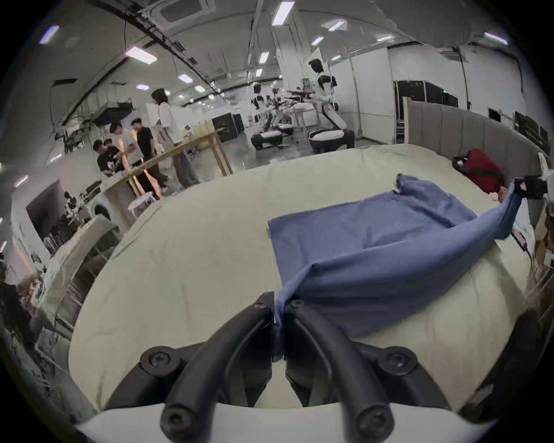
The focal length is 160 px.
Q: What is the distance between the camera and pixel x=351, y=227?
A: 379 mm from the camera.
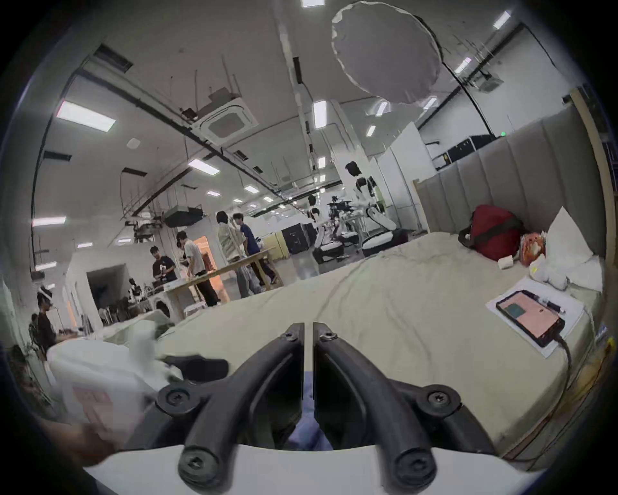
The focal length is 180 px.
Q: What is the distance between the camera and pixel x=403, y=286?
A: 543 mm from the camera.
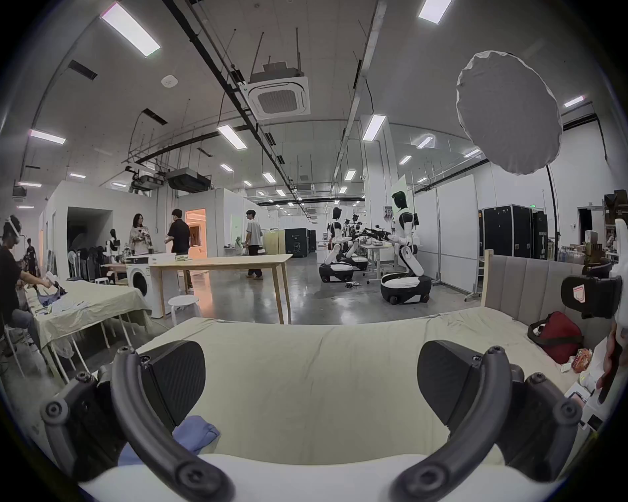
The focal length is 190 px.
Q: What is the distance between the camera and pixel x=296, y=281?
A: 4232 mm from the camera.
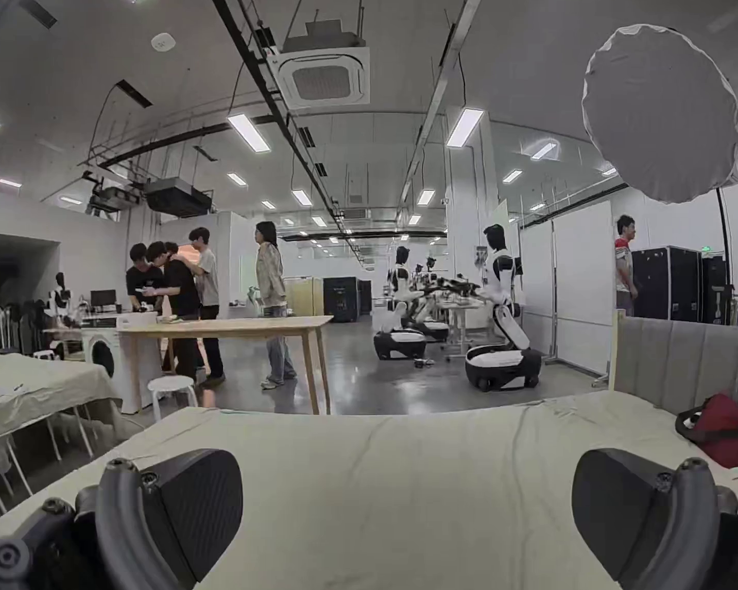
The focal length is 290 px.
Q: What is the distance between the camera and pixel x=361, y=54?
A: 2315 mm from the camera.
